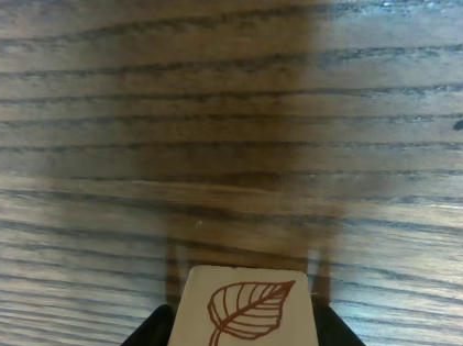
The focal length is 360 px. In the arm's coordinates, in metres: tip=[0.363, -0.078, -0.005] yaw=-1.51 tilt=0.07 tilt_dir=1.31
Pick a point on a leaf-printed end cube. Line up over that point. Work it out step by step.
Leaf-printed end cube: pixel (243, 341)
Going straight down, the gripper lands at: (236, 315)
Gap right in the picture ≈ 0.003 m
Gap up in the picture ≈ 0.015 m, ignoring height (the point only appears below the landing spot because of the viewpoint)
Picture right, in the arm's axes = (cos(yaw), sin(yaw)) = (cos(-1.51), sin(-1.51)) = (0.061, -0.998)
Picture up, in the arm's axes = (-sin(yaw), cos(yaw)) = (0.998, 0.061)
Move = gap right × picture right + gap up × picture up = 0.003 × (0.061, -0.998) + 0.015 × (0.998, 0.061) = (0.015, -0.002) m
Target = tip + move = (0.363, -0.078) + (0.015, -0.002) = (0.378, -0.080) m
Length of the move = √(0.015² + (-0.002)²) = 0.015 m
Lined up already (within 0.02 m)? 0.015 < 0.02, so yes
